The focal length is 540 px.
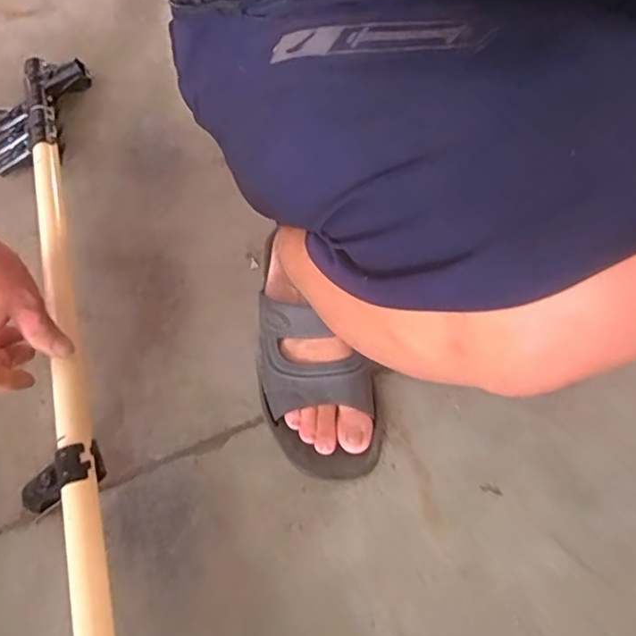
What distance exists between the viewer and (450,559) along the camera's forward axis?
482 mm

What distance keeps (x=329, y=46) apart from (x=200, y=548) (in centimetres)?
42.3

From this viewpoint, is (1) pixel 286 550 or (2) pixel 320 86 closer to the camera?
(2) pixel 320 86

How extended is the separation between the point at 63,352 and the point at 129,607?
22.1 cm

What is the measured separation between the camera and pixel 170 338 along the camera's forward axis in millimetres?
583

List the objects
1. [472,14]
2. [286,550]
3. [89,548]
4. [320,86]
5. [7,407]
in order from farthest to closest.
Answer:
[7,407], [286,550], [89,548], [320,86], [472,14]

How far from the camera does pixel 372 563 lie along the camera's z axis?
1.572 ft

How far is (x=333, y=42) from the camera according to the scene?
225mm

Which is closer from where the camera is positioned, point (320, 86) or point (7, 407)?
point (320, 86)

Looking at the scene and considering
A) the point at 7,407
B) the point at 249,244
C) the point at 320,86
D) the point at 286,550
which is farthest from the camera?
the point at 249,244

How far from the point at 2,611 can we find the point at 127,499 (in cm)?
12.5

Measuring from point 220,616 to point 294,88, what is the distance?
1.377 feet

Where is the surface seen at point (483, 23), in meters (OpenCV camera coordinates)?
(0.054, -0.096, 0.174)

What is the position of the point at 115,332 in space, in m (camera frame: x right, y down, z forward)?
(-0.213, 0.015, 0.580)

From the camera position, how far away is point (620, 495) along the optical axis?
520mm

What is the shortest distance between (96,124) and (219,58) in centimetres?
44.5

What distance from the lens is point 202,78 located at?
377 millimetres

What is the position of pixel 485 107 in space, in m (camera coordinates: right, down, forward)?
(0.050, -0.063, 0.161)

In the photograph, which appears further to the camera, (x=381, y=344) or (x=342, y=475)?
(x=342, y=475)

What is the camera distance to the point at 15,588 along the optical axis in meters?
0.475

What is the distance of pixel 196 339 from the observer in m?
0.585

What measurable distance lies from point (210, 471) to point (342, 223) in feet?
1.220

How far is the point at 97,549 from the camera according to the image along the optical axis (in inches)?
17.38
